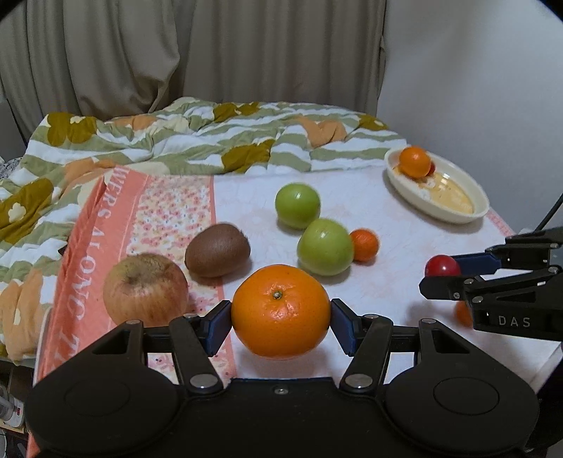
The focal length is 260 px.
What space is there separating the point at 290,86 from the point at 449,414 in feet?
5.15

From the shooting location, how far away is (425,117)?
1003 mm

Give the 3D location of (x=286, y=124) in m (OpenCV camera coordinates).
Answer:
(0.020, -0.466, 0.935)

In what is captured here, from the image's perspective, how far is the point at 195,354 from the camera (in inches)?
3.02

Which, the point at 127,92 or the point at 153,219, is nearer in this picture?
the point at 153,219

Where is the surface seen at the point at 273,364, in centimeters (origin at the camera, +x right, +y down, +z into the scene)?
(-0.6, 9.5, 19.8)

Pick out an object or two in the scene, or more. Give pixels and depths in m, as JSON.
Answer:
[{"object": "rumpled green-and-white blanket", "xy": [197, 141], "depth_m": 0.800}, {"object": "pale floral tablecloth", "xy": [405, 226], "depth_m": 0.329}, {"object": "small mandarin", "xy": [364, 244], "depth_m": 0.263}, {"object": "fuzzy brown kiwi", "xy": [217, 249], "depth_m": 0.235}, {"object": "big orange", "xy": [280, 311], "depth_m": 0.128}]

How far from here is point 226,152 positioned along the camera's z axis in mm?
794

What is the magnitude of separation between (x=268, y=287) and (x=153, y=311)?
0.303ft

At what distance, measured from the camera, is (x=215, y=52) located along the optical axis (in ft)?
3.44

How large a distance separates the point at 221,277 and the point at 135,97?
129.8 centimetres

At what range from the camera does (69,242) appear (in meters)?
0.23

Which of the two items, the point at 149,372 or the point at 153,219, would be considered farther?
the point at 153,219

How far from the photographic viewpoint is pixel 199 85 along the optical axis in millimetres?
1160

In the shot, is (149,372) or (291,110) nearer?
(149,372)

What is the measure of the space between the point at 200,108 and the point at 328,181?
93.7 cm

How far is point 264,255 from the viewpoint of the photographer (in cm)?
27.8

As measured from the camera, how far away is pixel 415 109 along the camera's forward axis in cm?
105.0
